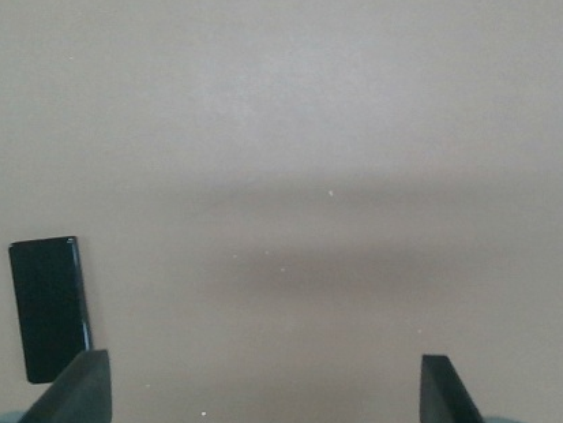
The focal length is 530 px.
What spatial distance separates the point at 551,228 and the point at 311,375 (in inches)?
12.07

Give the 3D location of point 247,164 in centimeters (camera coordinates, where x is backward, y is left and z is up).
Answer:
(-56.0, 3.6, 5.0)

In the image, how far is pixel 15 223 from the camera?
0.581 m

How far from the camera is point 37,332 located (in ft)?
1.941

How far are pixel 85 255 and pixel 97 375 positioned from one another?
18.31 inches

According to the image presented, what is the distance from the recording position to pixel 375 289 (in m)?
0.576

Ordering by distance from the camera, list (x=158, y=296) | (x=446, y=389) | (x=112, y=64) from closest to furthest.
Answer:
(x=446, y=389) < (x=112, y=64) < (x=158, y=296)

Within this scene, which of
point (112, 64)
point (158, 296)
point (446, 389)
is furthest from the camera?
point (158, 296)

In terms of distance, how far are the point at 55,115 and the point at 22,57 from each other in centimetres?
6.8

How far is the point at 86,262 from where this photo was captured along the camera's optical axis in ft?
1.917

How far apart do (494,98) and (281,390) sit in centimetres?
39.1

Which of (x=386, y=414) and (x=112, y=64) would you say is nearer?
(x=112, y=64)

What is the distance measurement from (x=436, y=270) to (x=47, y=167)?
17.02 inches

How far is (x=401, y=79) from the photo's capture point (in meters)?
0.539

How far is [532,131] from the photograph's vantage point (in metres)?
0.542

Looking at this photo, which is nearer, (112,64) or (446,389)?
(446,389)

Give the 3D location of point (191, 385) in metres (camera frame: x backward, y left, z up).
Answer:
(-0.601, 0.099, -0.191)

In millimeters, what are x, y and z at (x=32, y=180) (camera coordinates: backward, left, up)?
(-573, 266, 34)

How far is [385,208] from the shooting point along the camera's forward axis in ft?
1.841

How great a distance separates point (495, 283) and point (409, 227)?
0.372ft

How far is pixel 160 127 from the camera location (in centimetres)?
55.8

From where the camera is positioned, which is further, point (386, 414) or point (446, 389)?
point (386, 414)

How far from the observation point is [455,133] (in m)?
0.546
